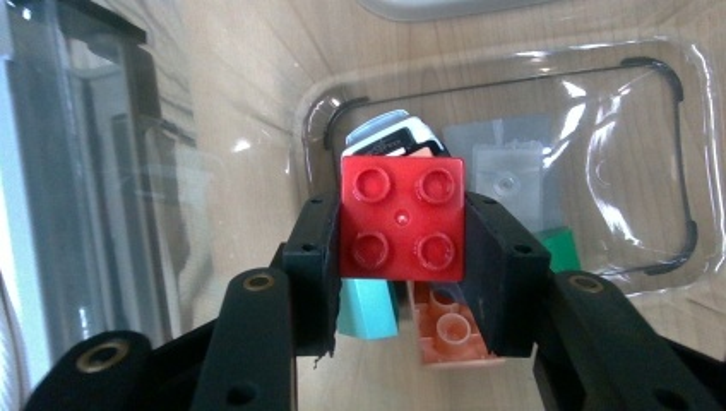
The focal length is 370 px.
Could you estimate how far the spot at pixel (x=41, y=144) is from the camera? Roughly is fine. 8 centimetres
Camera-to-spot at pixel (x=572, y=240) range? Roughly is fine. 17 centimetres
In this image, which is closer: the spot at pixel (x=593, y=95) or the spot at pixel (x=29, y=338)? The spot at pixel (x=29, y=338)
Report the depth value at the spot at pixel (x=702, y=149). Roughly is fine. 18 centimetres
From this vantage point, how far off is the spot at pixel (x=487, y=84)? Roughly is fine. 18 centimetres
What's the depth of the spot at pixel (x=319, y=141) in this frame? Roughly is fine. 19 centimetres
